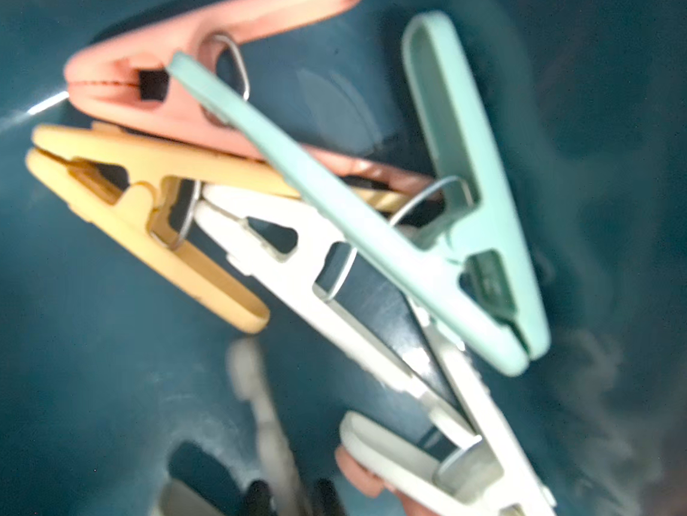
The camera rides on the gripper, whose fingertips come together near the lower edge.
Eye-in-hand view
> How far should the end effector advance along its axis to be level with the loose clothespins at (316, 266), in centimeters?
1.2cm
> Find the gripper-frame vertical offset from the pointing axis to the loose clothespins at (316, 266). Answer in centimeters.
5.4cm up
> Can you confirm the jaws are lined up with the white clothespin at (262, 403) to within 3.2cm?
yep
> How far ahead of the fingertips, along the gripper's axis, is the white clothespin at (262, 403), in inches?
0.5in
